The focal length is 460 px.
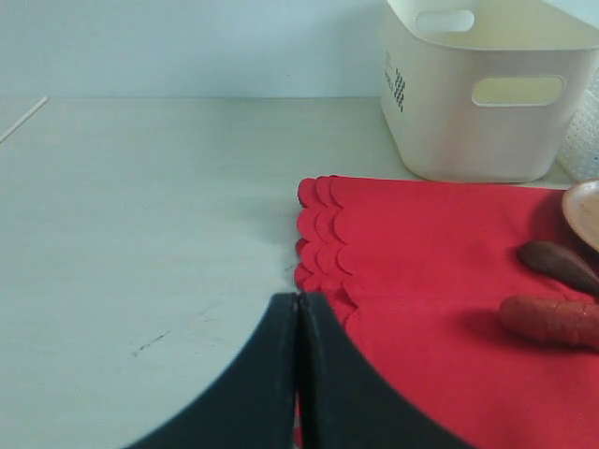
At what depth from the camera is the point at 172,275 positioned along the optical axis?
0.375 meters

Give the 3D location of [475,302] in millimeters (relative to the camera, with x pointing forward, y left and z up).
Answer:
(344, -132, -73)

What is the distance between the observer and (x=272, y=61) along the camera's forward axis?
638mm

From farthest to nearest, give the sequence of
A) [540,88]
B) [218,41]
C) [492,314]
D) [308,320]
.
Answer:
[218,41] → [540,88] → [492,314] → [308,320]

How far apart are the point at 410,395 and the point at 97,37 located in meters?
0.583

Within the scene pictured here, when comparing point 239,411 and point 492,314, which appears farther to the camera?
point 492,314

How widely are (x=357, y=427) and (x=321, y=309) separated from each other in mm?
42

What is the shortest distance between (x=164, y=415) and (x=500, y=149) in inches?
14.61

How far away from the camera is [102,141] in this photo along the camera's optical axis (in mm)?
560

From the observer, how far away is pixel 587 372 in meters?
0.294

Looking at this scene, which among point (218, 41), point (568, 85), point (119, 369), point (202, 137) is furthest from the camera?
point (218, 41)

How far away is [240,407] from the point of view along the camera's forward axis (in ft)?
0.223

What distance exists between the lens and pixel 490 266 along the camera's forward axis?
0.376 meters

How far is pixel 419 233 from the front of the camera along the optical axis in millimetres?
403

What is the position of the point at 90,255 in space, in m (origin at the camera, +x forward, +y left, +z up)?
(0.394, 0.176, -0.044)

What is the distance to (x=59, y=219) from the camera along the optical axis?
1.430 ft

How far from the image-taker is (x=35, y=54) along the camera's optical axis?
2.079 ft

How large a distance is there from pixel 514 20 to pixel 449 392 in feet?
1.549

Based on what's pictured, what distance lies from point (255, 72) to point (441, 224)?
0.361 meters

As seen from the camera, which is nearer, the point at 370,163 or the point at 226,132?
the point at 370,163

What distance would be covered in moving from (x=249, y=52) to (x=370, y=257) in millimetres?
377

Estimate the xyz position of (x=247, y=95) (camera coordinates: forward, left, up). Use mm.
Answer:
(667, 73, 156)

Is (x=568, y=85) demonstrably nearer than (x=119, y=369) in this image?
No
